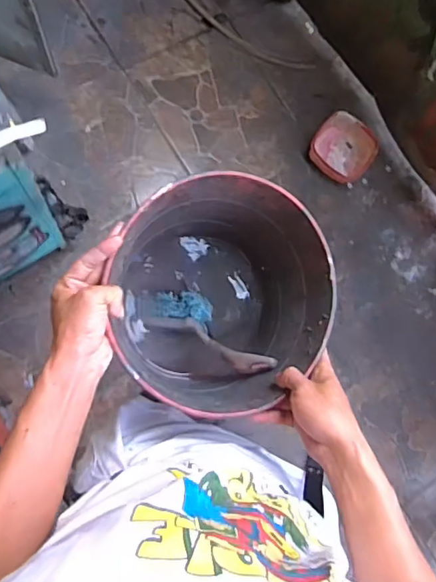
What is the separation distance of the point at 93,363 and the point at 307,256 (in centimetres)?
29.3

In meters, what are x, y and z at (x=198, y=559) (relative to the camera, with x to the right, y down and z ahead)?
(-0.011, 0.145, 0.275)

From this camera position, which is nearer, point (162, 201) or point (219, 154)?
point (162, 201)

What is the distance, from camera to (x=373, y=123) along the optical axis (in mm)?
1740

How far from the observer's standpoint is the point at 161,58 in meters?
1.644

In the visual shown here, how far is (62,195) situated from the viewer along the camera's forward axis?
1.522 m

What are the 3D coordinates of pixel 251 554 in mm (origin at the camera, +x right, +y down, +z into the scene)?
(20, 156, 302)

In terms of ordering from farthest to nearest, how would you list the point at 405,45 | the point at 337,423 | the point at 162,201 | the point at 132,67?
the point at 132,67
the point at 405,45
the point at 162,201
the point at 337,423

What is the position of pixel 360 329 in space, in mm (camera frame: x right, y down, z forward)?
(448, 122, 1619)

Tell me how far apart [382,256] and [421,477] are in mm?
711

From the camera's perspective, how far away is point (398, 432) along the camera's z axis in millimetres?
1639

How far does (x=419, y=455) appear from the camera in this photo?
162.2 centimetres

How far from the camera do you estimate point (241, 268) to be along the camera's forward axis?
0.746 meters

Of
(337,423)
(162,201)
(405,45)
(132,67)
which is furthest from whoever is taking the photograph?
(132,67)

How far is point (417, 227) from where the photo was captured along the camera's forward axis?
5.651 ft

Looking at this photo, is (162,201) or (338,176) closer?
(162,201)

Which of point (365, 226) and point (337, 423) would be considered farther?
point (365, 226)

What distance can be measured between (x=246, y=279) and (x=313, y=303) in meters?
0.136

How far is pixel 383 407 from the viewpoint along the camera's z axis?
63.94 inches

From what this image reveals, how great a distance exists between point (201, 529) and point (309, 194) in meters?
1.451

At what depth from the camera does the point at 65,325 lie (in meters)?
0.499

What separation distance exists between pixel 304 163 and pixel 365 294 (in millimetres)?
466

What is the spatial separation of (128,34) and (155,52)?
0.100 metres
